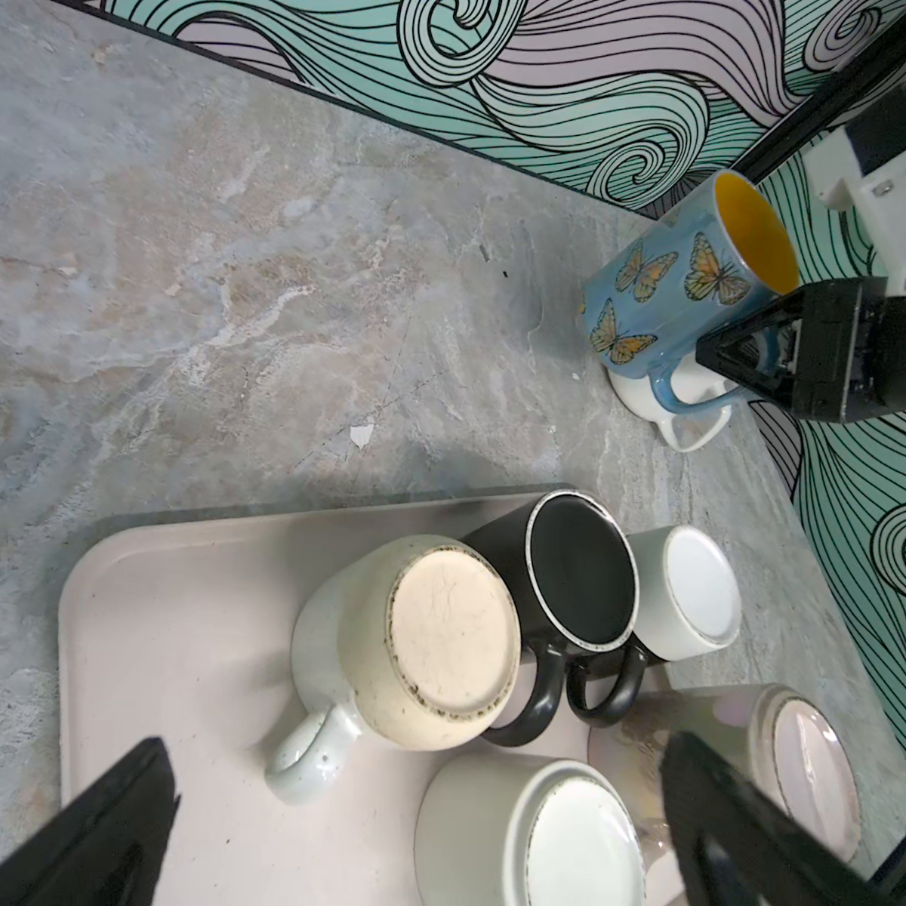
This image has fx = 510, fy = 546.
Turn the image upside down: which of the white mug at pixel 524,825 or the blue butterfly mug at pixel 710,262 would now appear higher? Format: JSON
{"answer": "the white mug"}
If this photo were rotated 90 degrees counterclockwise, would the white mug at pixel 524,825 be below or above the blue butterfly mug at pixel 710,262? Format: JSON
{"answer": "below"}
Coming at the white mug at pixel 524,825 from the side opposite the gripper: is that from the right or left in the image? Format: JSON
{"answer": "right"}
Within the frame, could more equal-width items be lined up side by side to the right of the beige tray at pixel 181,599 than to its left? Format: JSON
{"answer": "yes"}
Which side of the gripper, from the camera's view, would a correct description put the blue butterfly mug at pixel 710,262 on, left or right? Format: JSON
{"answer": "right"}
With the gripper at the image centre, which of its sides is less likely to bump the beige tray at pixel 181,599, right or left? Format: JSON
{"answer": "right"}
